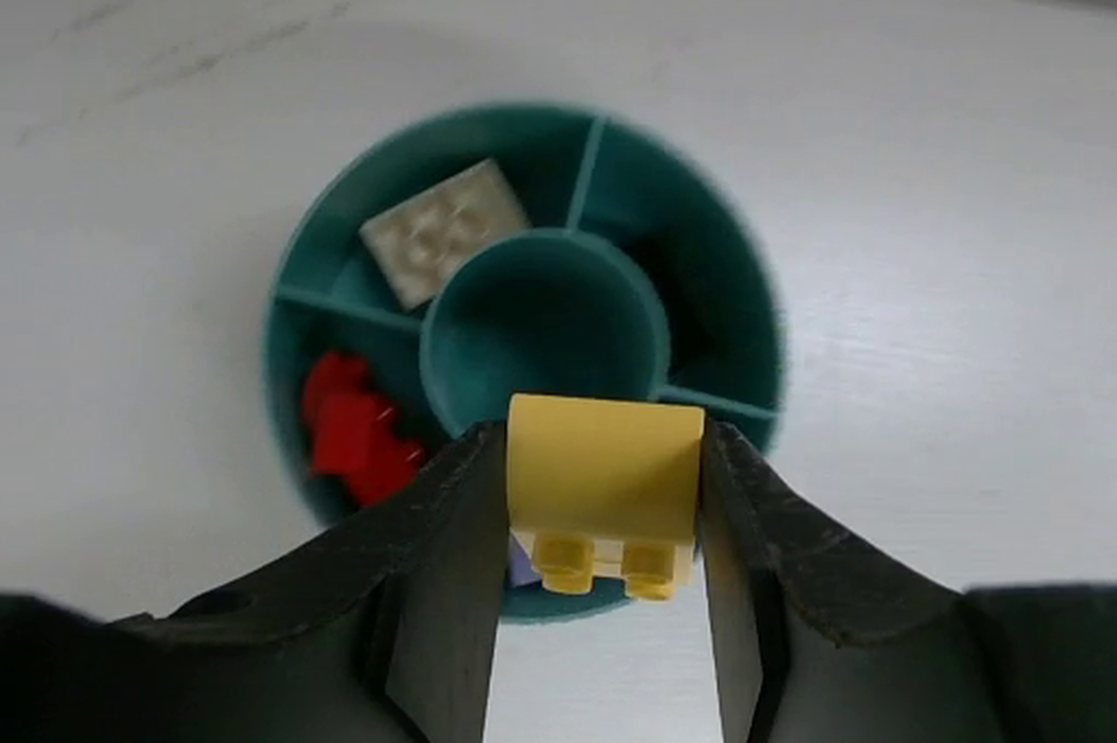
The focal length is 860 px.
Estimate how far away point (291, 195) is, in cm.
32.4
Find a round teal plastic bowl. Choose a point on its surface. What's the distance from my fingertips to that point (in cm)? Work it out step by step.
Where the fingertips would meet: at (601, 440), depth ≈ 14.9 cm
Round teal plastic bowl: at (637, 241), depth ≈ 31.6 cm
Forward = object depth - fingertip depth = 31.6 - 14.9 = 16.7 cm
Right of the fingertips ≈ 0.6 cm
Down from the fingertips ≈ -5.5 cm
Straight-line distance = √(forward² + right² + down²) = √(16.7² + 0.6² + (-5.5)²) = 17.6 cm
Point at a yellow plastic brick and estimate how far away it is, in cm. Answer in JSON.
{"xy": [602, 470], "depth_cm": 14.4}
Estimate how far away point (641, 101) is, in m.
0.355
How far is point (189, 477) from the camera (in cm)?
30.8
